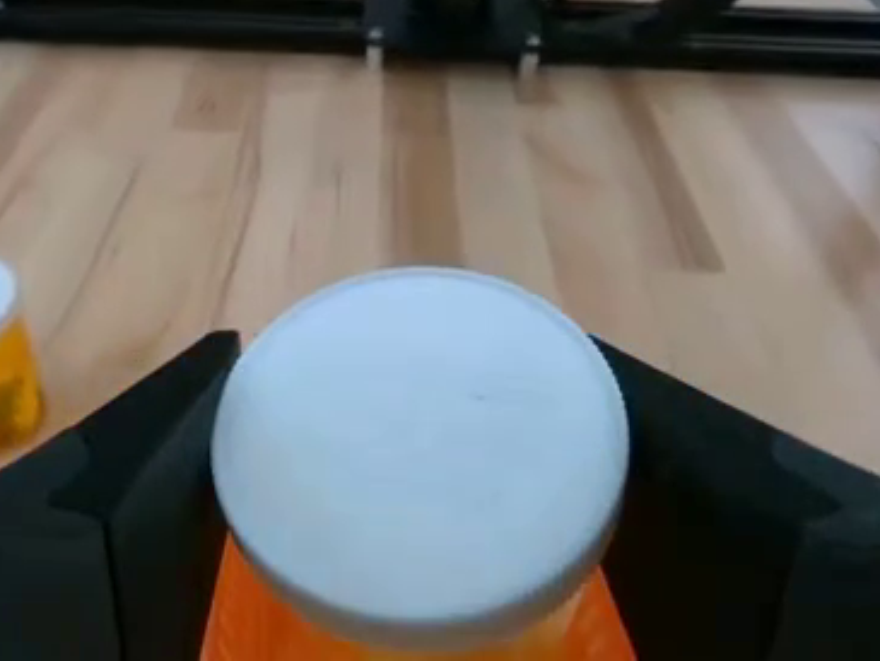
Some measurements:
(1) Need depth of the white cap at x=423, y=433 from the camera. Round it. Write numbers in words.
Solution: eight centimetres
